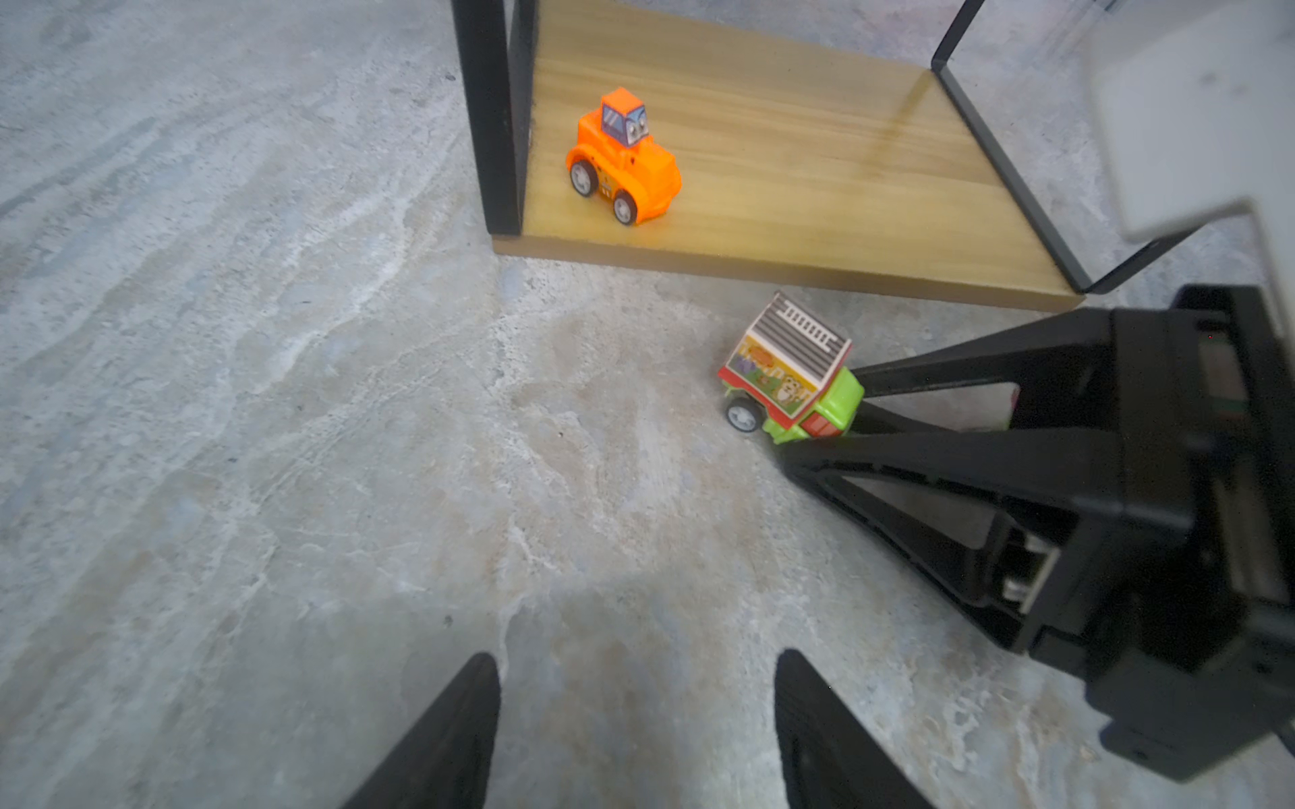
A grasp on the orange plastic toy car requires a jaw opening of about 0.037 m.
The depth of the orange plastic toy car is 0.181 m.
